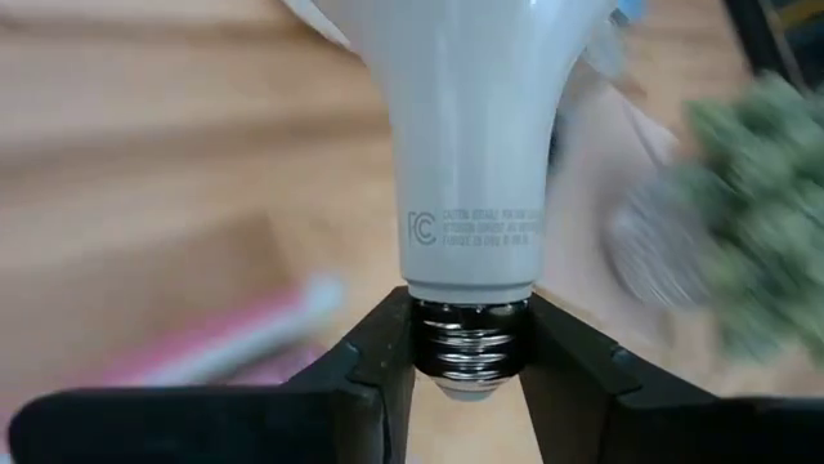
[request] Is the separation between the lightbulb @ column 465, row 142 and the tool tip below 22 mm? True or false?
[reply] false
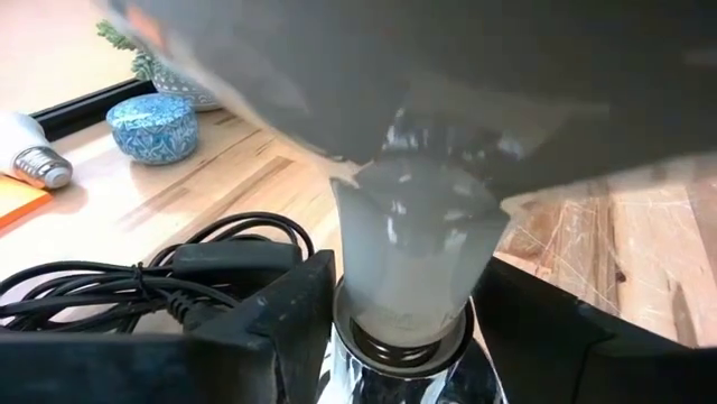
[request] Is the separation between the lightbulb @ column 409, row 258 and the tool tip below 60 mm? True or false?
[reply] true
